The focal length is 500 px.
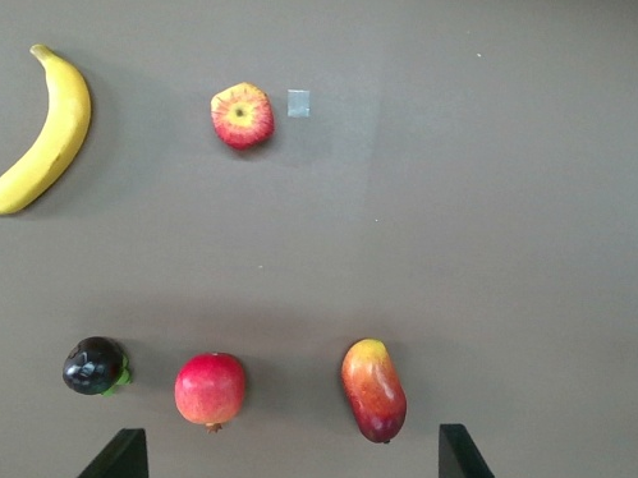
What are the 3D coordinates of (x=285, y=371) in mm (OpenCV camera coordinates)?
(-40, 159, 591)

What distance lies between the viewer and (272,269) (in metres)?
0.582

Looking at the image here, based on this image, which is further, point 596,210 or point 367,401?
point 596,210

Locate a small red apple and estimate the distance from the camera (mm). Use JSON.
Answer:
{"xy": [242, 115], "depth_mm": 508}

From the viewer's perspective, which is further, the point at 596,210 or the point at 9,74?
the point at 596,210

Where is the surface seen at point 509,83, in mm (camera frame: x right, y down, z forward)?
(223, -182, 578)

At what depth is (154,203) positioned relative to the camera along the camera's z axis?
570mm

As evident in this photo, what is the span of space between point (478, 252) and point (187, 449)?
0.424 metres

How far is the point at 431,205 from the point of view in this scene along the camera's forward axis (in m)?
0.584

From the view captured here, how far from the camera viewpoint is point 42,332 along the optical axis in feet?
1.886

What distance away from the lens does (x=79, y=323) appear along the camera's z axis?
576 mm

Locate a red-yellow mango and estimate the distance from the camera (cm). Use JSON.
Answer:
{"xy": [373, 389], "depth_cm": 54.8}

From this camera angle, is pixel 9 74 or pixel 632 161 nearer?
pixel 9 74

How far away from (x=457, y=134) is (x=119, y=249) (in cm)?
41.3

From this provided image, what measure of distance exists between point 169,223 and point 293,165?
0.515 feet

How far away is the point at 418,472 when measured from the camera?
0.609 metres

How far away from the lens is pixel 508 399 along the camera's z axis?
0.605m

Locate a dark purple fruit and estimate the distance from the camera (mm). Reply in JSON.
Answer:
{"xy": [93, 366], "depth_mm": 529}

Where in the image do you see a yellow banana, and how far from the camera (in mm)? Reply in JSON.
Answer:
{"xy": [64, 129], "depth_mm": 528}

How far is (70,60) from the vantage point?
554 millimetres

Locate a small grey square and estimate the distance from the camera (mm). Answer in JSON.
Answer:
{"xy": [298, 102], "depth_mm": 568}

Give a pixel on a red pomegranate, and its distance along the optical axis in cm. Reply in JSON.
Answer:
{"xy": [210, 389], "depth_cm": 52.3}

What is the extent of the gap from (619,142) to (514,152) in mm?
131
